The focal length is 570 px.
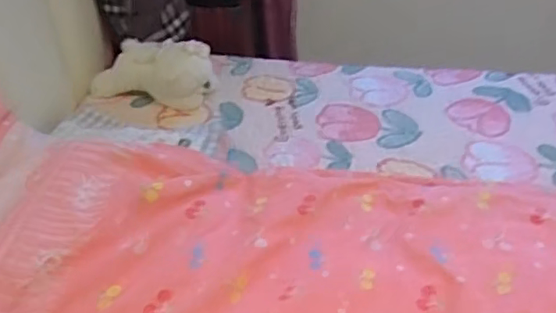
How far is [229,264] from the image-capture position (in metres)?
0.904

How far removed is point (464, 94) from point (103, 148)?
842 millimetres

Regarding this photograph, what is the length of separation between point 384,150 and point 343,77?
12.00 inches

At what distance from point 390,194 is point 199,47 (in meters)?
0.603

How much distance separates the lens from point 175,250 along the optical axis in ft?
3.002

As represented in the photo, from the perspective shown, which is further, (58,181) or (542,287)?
(58,181)

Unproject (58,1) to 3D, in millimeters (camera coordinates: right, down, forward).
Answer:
(-527, -371, 1377)

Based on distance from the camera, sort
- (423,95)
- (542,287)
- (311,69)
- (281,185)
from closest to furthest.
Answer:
(542,287)
(281,185)
(423,95)
(311,69)

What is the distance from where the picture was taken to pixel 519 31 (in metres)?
2.237

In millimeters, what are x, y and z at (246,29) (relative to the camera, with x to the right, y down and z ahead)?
(-93, -375, 1690)

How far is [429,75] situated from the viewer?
1466 millimetres

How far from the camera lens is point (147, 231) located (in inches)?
36.45

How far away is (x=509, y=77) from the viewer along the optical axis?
4.700 feet

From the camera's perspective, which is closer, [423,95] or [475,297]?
[475,297]

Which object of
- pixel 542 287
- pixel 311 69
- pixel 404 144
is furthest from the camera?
pixel 311 69

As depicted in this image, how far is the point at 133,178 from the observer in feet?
3.218

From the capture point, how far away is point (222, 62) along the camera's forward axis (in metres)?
1.568

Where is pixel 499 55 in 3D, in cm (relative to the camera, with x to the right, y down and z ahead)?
(90.5, -41.4, 234.0)

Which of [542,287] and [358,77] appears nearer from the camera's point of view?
[542,287]

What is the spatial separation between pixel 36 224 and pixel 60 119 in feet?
1.678

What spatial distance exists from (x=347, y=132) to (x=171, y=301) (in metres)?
0.606

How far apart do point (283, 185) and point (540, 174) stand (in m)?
0.522

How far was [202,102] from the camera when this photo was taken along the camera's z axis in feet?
4.640
